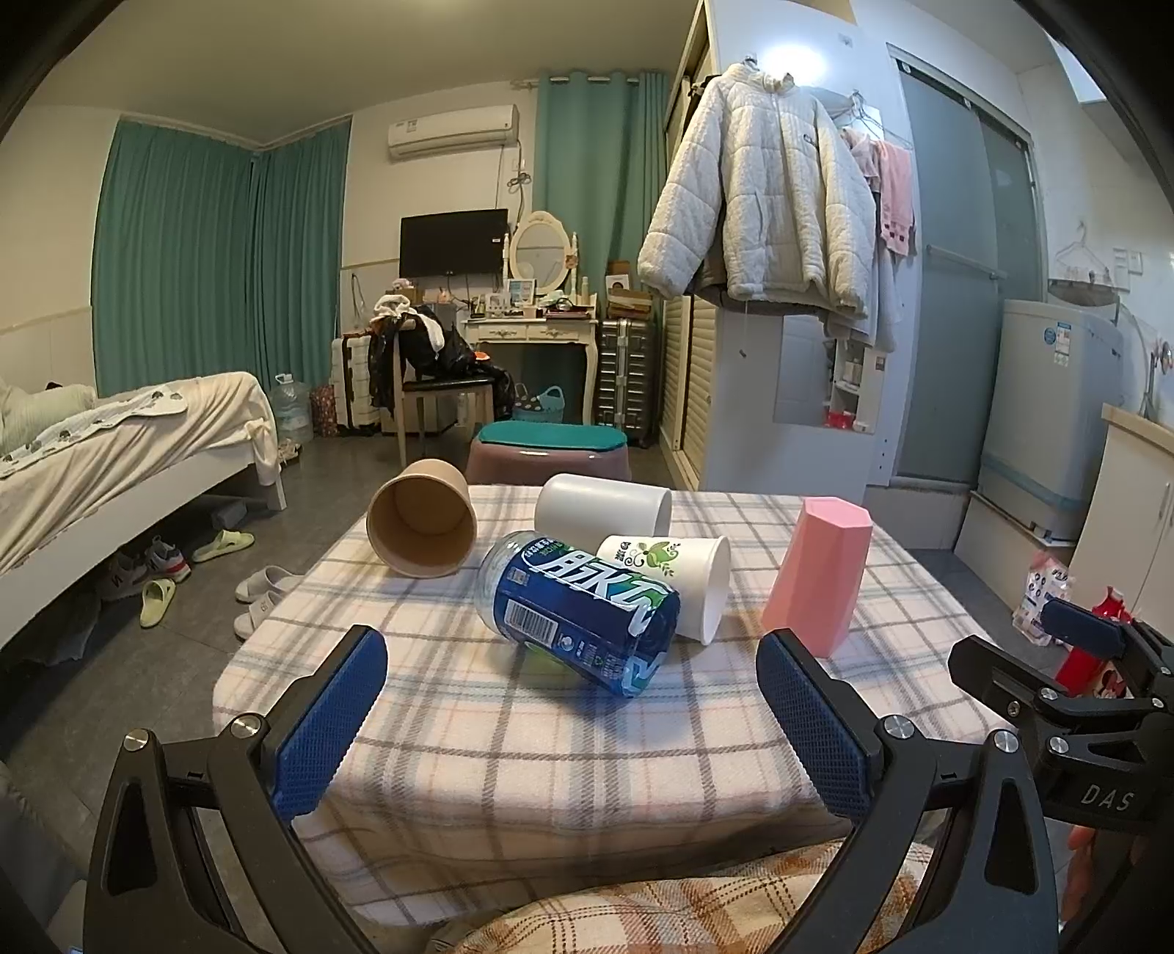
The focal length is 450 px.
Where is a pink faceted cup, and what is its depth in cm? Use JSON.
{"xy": [815, 574], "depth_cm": 25.2}
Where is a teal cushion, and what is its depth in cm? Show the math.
Pixel: (550, 436)
Edges: (480, 432), (626, 440)
Apparent span = sqrt((626 - 480)^2 + (440 - 432)^2) = 146 px
True span ≈ 31.0 cm
Depth = focal length * true span / apparent span = 450 * 31.0 / 146 = 95.5 cm
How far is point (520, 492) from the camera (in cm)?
52.0
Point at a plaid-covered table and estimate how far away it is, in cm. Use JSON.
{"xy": [514, 734], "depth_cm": 21.4}
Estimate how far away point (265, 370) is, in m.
2.959
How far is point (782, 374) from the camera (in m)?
1.334
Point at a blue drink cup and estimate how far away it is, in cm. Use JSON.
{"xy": [580, 613], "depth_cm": 22.7}
